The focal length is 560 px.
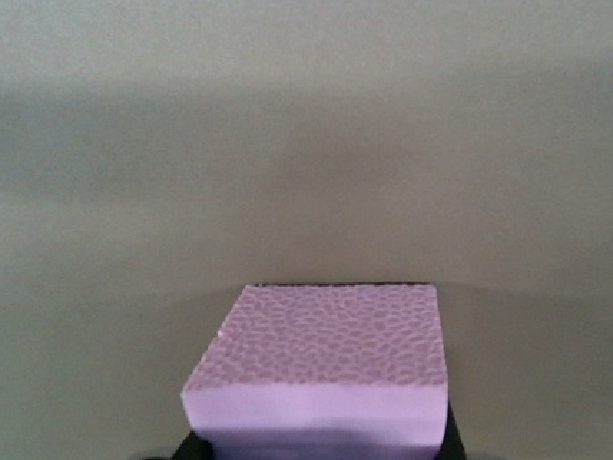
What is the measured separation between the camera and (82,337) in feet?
0.642

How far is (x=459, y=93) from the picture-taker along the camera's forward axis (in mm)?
148

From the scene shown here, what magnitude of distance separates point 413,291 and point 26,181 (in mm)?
121

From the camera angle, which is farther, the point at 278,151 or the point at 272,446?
the point at 278,151

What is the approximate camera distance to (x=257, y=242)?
6.82 inches

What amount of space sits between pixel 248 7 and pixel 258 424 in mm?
104

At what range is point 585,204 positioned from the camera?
154 mm

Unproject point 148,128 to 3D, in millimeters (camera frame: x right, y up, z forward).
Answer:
(-45, 29, 164)

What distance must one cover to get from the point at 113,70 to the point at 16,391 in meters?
0.124

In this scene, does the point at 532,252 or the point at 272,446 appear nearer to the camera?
the point at 272,446

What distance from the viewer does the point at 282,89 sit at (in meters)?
0.154

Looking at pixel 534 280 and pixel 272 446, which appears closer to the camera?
pixel 272 446

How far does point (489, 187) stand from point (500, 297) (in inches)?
1.44

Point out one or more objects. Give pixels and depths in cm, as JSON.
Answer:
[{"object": "pink block", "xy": [325, 433], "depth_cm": 12.0}]

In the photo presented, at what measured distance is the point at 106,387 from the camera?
20.3cm

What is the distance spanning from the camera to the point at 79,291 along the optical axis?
18.9cm

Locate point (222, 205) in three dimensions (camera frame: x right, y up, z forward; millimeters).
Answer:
(-25, 7, 170)

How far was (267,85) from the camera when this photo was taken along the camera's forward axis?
0.506 ft
